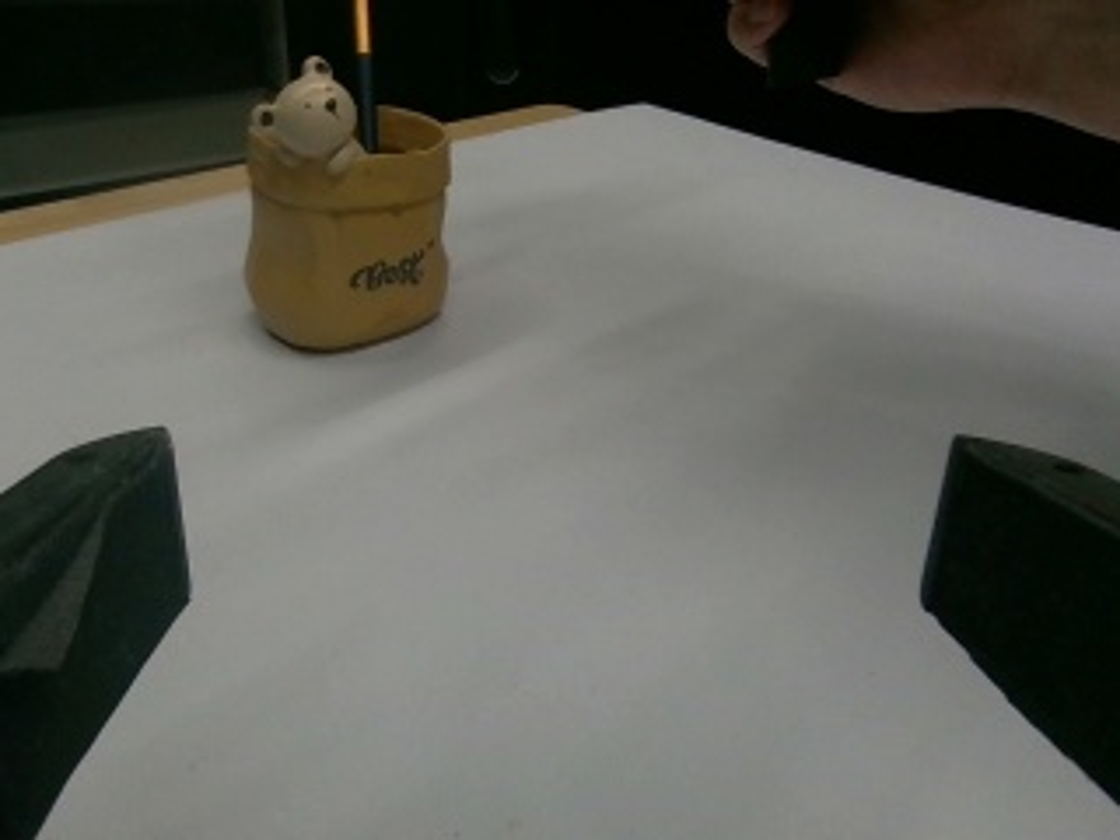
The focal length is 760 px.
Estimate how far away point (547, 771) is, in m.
0.170
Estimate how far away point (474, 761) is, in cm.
17.1
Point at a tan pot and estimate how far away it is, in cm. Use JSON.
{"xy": [351, 246], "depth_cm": 28.2}
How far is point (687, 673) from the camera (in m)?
0.194
